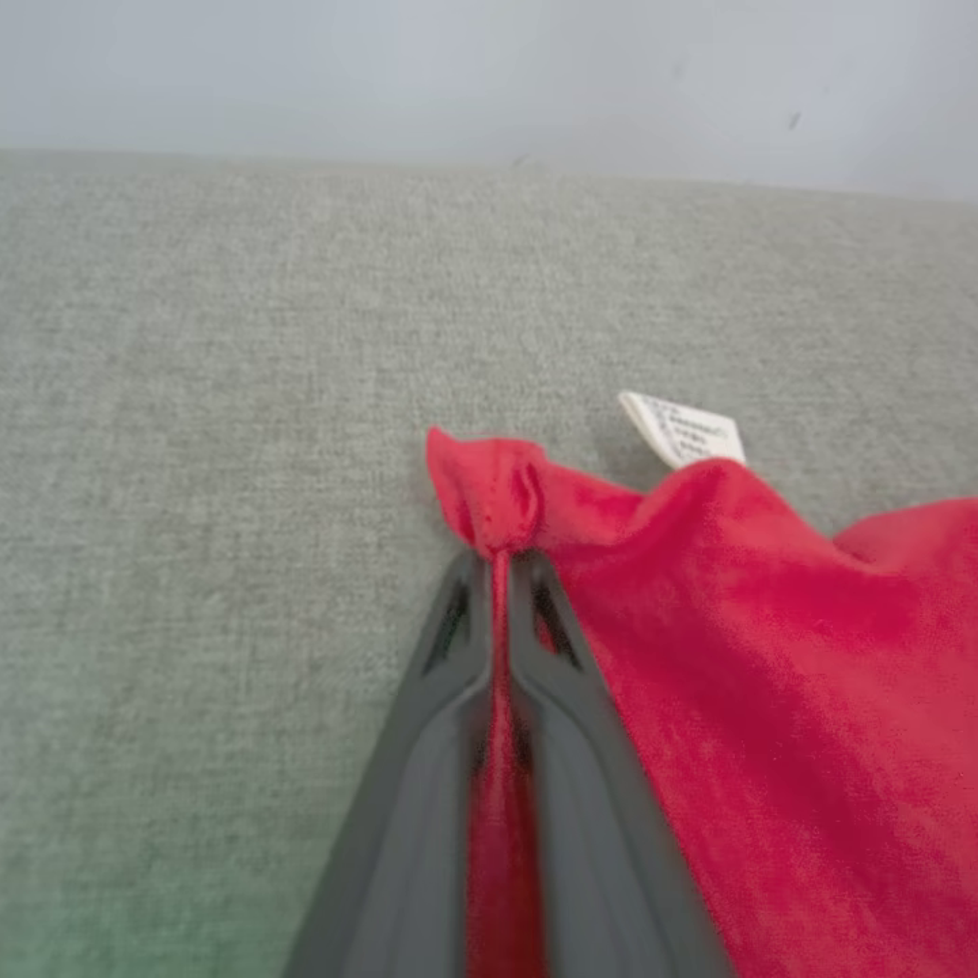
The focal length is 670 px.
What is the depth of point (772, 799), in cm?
8.6
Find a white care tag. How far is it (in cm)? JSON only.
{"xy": [683, 429], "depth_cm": 11.6}
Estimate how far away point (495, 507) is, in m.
0.102
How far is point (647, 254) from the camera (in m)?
0.159
